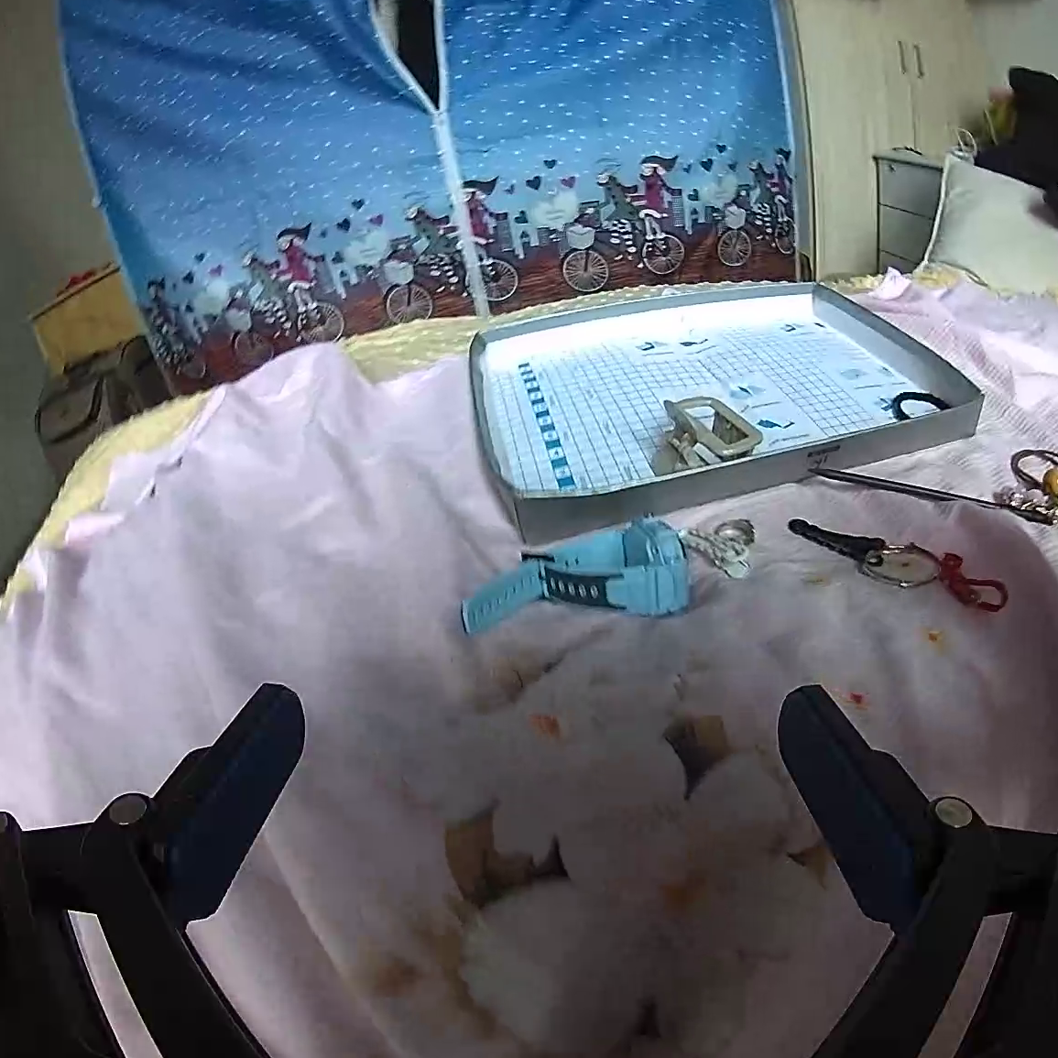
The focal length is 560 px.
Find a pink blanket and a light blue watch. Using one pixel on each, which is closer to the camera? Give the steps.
Pink blanket: at (398, 944), depth ≈ 11.0 cm
Light blue watch: at (652, 556), depth ≈ 24.6 cm
Depths: 11.0 < 24.6
Answer: pink blanket
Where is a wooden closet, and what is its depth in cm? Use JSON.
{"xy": [877, 101], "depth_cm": 88.6}
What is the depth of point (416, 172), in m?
0.89
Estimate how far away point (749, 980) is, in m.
0.10
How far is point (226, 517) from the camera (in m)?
0.32
